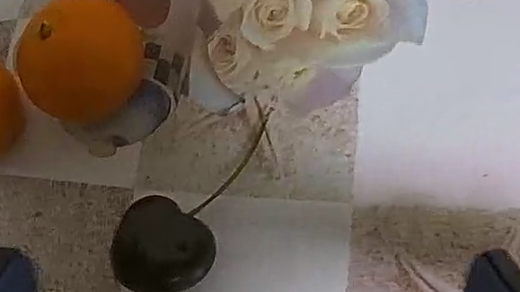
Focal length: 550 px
If every pixel's x is replaced by the image width minus x, which side of the dark cherry near <161, 252> does the small orange near <81, 53> land on, left or right?
Answer:
right
In a mirror-image copy of this picture, where would the small orange near <81, 53> be relative to the dark cherry near <161, 252>: right or left?
Answer:
right
Looking from the bottom of the picture upward, is the small orange near <81, 53> seen earlier than the dark cherry near <161, 252>?
Answer:
no
Suppose the image is rotated 180 degrees. Which of the small orange near <81, 53> or the dark cherry near <161, 252> would end up nearer the bottom edge?
Answer:
the small orange
